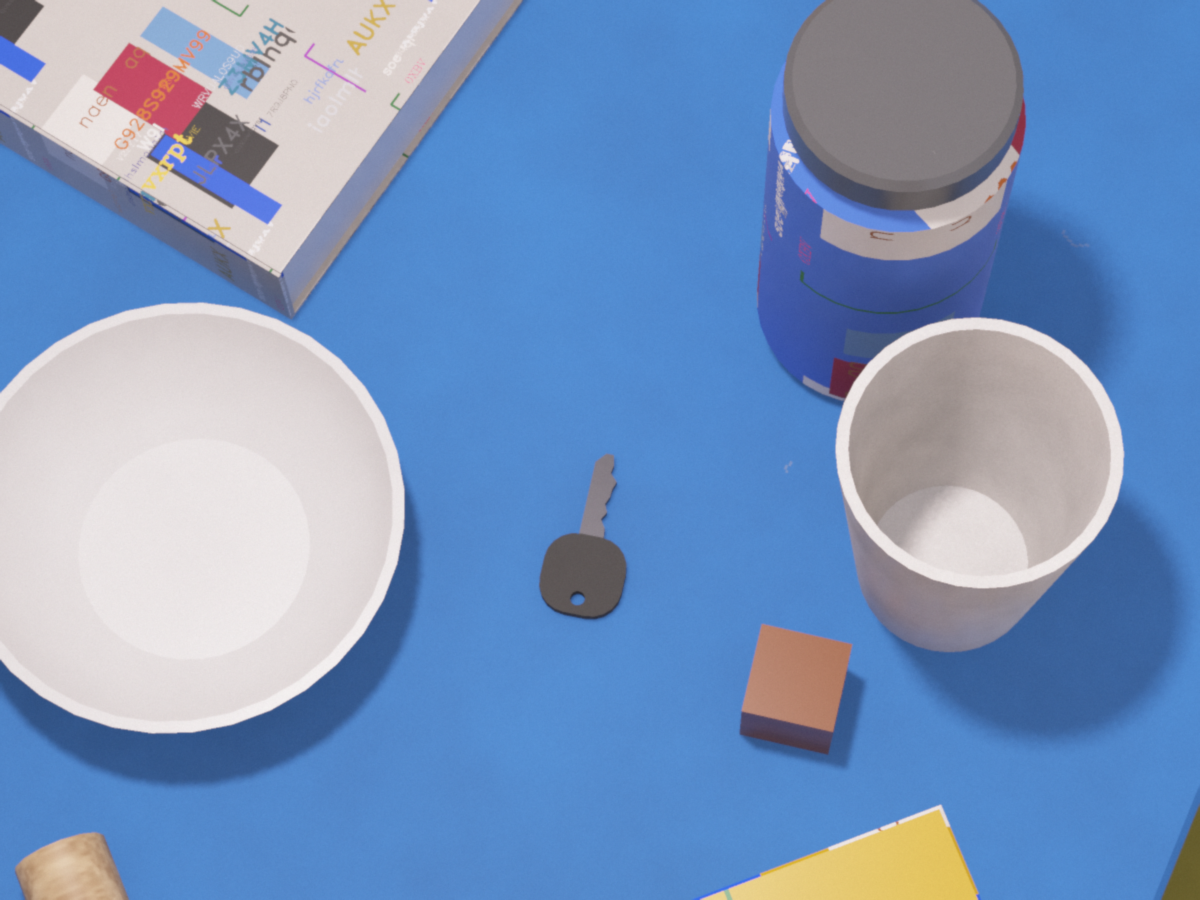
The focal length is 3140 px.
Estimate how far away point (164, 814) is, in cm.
84.3
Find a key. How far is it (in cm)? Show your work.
Position in the image: (586, 558)
Edge pixels: (574, 616), (607, 454)
Apparent span = sqrt((607 - 574)^2 + (616 - 454)^2) = 165 px
Real span ≈ 4.7 cm
Depth = focal length * real span / apparent span = 3140 * 4.7 / 165 = 89.4 cm
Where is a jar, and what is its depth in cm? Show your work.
Position in the image: (884, 179)
Edge pixels: (765, 189), (1006, 207)
Apparent span = sqrt((1006 - 765)^2 + (207 - 189)^2) = 242 px
Real span ≈ 6.1 cm
Depth = focal length * real span / apparent span = 3140 * 6.1 / 242 = 79.1 cm
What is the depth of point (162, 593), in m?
0.860
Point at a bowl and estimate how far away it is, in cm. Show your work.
Position in the image: (189, 517)
Edge pixels: (202, 303), (202, 729)
Apparent span = 729 - 303 = 426 px
Real span ≈ 11.9 cm
Depth = focal length * real span / apparent span = 3140 * 11.9 / 426 = 87.7 cm
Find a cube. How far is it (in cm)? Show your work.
Position in the image: (794, 689)
Edge pixels: (782, 743), (807, 634)
Apparent span = sqrt((807 - 782)^2 + (743 - 634)^2) = 112 px
Real span ≈ 3.1 cm
Depth = focal length * real span / apparent span = 3140 * 3.1 / 112 = 86.9 cm
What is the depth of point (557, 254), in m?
0.896
